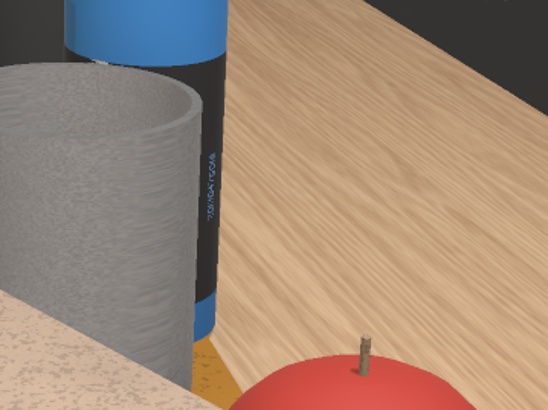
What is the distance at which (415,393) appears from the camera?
1.427 ft

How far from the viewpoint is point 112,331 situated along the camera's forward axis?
0.53m

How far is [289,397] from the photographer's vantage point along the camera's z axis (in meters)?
0.43

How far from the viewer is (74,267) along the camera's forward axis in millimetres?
518

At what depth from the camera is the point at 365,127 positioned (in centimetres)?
88.0

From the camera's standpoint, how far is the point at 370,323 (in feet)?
2.16

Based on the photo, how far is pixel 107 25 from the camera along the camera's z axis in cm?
58.2
